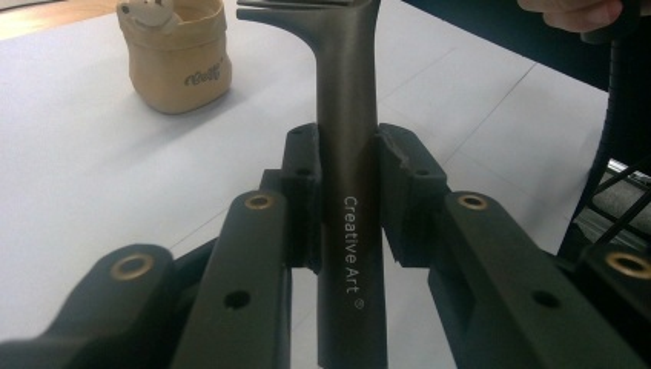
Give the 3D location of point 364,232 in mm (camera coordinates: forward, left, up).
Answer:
(99, -12, -15)

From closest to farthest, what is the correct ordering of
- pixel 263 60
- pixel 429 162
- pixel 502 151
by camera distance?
pixel 429 162 → pixel 502 151 → pixel 263 60

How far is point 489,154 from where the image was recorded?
315 mm

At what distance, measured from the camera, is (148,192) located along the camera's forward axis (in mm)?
237

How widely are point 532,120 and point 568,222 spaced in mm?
135

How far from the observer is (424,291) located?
0.719 feet

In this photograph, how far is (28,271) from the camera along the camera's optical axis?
0.632ft

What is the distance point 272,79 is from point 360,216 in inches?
10.89

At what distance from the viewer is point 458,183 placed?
0.936 ft

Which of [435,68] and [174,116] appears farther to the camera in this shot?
[435,68]

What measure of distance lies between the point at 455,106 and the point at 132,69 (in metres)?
0.310

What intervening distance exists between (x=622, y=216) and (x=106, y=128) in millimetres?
1538

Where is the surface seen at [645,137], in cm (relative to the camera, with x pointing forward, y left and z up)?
(115.7, -112.7, 16.2)

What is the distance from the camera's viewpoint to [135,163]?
0.251m

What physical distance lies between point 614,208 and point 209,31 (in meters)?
1.553

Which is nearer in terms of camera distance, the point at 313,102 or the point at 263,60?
the point at 313,102

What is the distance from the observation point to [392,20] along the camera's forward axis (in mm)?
471

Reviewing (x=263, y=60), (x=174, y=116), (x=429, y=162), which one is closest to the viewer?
(x=429, y=162)

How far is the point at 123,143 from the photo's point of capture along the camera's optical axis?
0.858 feet

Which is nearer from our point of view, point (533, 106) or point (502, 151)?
point (502, 151)

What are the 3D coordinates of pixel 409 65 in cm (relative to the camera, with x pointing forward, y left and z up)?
(39.8, -10.2, 14.2)

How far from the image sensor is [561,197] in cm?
29.3

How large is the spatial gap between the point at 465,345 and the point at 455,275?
0.044 feet
